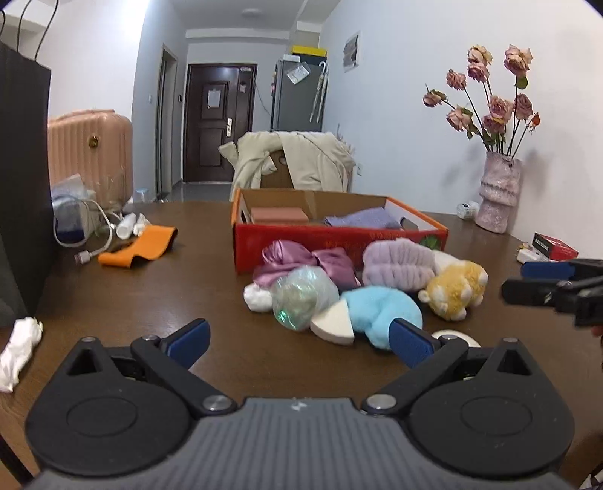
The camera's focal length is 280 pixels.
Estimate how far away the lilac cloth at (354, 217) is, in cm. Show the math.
Physical span ≈ 13.8 cm
Opposite edges: (326, 217), (394, 217)
Apparent span = 394 - 326 = 68 px
Depth = focal length * physical span / apparent span = 280 * 13.8 / 68 = 56.8 cm
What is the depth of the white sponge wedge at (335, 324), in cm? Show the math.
Physical span ≈ 3.8 cm
Opposite edges: (311, 329), (350, 321)
Apparent span = sqrt((350 - 311)^2 + (329 - 321)^2) = 40 px
Depth = focal length * physical span / apparent span = 280 * 3.8 / 40 = 26.6 cm
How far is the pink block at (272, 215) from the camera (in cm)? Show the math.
Physical span ≈ 10.3 cm
Opposite edges: (250, 215), (306, 215)
Apparent span = 306 - 250 = 56 px
Depth = focal length * physical span / apparent span = 280 * 10.3 / 56 = 51.5 cm
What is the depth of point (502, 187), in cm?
64.5
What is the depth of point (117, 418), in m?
0.04
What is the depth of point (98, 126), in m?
0.41
